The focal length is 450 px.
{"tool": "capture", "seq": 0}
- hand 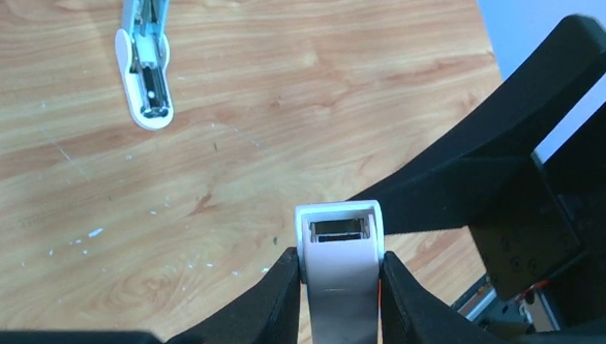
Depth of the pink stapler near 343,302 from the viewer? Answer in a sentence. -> Judging by eye, the pink stapler near 343,302 is 13.4 centimetres from the camera.
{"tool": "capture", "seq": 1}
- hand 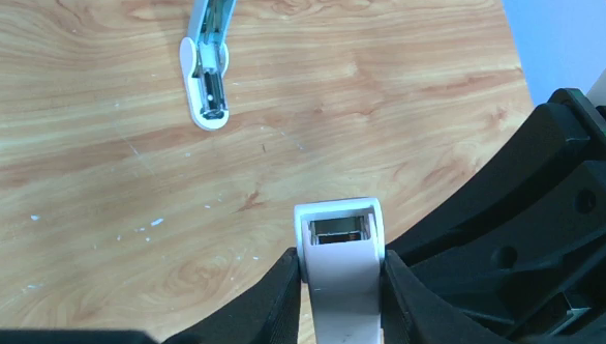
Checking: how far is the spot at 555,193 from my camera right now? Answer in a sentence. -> The depth of the spot at 555,193 is 14.0 centimetres.
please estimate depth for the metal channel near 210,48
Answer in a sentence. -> The scene depth at the metal channel near 210,48 is 33.9 centimetres.
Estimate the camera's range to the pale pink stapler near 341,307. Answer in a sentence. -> The pale pink stapler near 341,307 sits 13.8 centimetres from the camera.
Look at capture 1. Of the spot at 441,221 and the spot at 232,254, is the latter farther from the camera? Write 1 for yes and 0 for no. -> 1
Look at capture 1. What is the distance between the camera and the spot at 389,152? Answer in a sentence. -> From where the picture was taken, the spot at 389,152 is about 45.8 centimetres away.
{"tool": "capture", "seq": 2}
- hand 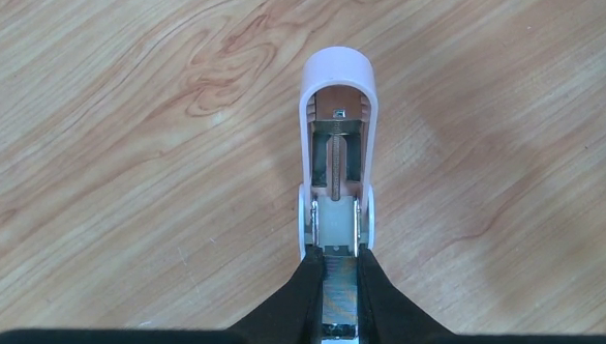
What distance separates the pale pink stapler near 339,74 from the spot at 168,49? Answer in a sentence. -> The estimated distance from the spot at 168,49 to the pale pink stapler near 339,74 is 10.5 centimetres.
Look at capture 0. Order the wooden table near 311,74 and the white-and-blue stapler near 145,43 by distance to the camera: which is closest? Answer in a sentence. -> In the comparison between the wooden table near 311,74 and the white-and-blue stapler near 145,43, the closer to the camera is the white-and-blue stapler.
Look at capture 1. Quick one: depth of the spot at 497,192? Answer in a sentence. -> The estimated depth of the spot at 497,192 from the camera is 16.0 centimetres.
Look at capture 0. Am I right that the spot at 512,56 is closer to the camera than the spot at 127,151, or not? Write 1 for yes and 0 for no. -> 0
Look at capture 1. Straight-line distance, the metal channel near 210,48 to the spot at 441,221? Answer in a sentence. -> Between the metal channel near 210,48 and the spot at 441,221, the distance is 23.3 centimetres.
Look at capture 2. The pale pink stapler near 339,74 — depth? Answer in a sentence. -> The pale pink stapler near 339,74 sits 12.0 centimetres from the camera.
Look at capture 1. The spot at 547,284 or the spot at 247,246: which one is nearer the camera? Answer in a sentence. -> Checking the spot at 547,284 against the spot at 247,246, the one with less depth is the spot at 547,284.
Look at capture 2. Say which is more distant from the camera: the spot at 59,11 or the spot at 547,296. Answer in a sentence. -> Out of the spot at 59,11 and the spot at 547,296, the one further from the camera is the spot at 59,11.
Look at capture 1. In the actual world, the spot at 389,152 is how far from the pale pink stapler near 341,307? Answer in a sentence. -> A string stretched from the spot at 389,152 to the pale pink stapler near 341,307 would measure 33.5 centimetres.
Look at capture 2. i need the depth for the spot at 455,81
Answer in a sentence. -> The photo places the spot at 455,81 at a depth of 18.9 centimetres.
